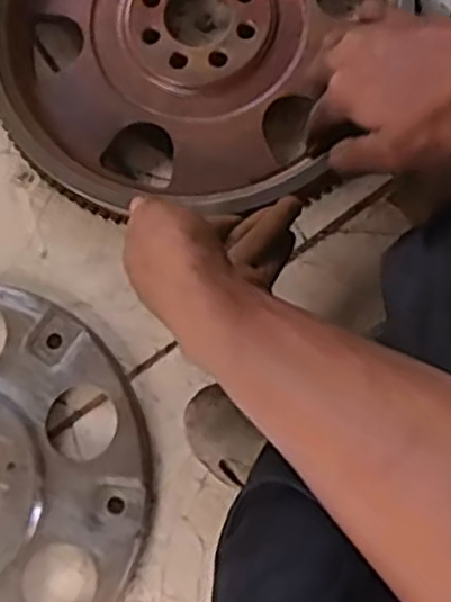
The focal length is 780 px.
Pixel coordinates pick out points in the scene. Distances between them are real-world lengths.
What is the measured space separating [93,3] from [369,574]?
446 millimetres

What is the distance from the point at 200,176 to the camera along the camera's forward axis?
1.824 ft

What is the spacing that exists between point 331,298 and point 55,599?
0.265 m

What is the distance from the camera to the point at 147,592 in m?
0.561

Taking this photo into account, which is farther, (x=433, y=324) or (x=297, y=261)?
(x=297, y=261)

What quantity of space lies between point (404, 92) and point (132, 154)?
0.235 meters

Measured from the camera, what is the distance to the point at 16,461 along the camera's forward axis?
565 millimetres

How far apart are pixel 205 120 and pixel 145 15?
0.096 meters

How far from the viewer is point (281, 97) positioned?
0.559 meters

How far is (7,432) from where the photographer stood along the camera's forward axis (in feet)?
1.860

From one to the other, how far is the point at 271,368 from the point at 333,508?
0.062 m

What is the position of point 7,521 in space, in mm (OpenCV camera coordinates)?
(-142, 140, 566)

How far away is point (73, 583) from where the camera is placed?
1.853 ft

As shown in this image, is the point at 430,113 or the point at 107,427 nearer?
the point at 430,113

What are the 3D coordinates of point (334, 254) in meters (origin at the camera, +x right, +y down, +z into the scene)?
(0.079, -0.034, 0.560)

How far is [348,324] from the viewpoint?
1.817 feet

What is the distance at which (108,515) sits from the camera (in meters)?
0.560

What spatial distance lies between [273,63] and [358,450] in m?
0.332

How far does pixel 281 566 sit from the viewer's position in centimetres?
34.5

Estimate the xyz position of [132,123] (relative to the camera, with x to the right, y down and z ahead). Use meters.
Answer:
(-0.068, -0.131, 0.563)
